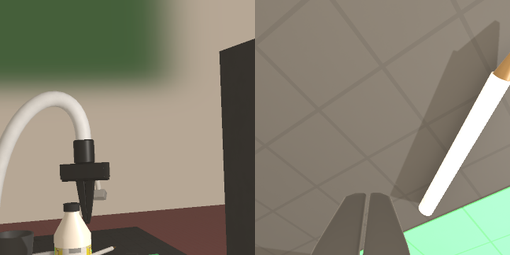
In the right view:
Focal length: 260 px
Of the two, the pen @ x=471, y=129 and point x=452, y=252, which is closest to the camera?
pen @ x=471, y=129
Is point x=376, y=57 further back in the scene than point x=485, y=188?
Nope.
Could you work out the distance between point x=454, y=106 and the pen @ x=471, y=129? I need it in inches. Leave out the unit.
0.6
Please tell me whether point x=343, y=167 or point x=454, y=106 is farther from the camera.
point x=343, y=167
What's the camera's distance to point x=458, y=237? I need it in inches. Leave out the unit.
8.4
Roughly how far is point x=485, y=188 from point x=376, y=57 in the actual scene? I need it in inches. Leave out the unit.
4.7
